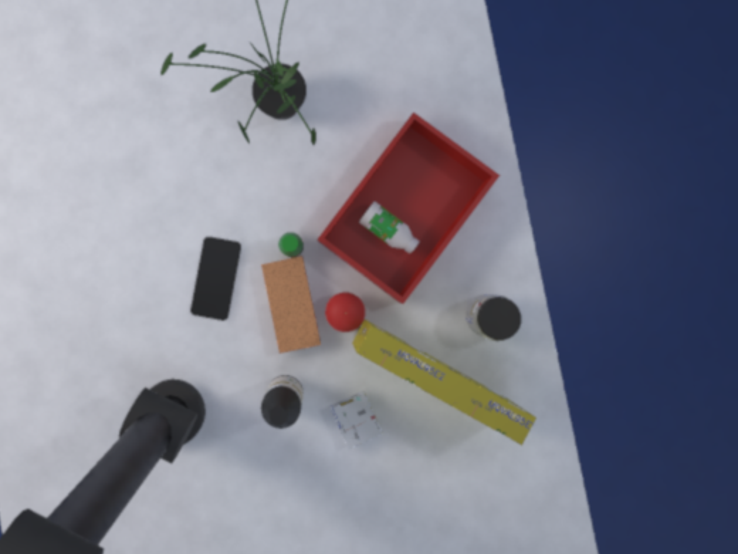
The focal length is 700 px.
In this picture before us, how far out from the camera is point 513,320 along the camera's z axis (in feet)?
4.29

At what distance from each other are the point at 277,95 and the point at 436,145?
0.33 m

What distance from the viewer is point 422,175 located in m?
1.39

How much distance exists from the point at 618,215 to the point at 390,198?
112.9 cm

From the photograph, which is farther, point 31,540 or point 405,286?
point 405,286

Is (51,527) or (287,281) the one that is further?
(287,281)

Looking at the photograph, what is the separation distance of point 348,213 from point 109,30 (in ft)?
2.00

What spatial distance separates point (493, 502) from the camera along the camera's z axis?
1.41 meters

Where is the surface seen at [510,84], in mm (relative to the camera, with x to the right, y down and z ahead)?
(441, -605, 2234)

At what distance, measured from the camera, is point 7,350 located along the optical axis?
4.406 ft

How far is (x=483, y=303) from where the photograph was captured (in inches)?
51.83

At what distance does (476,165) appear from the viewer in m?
1.34

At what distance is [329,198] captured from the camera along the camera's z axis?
1.39m

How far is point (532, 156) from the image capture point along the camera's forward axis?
2.24 metres

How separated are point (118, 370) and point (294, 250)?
432 mm

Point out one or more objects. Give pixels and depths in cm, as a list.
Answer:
- phone (216, 279): 136.2 cm
- bottle (389, 227): 133.9 cm
- box (443, 382): 121.7 cm

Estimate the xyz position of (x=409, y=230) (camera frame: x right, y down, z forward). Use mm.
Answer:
(76, -89, 1357)

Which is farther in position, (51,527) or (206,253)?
(206,253)
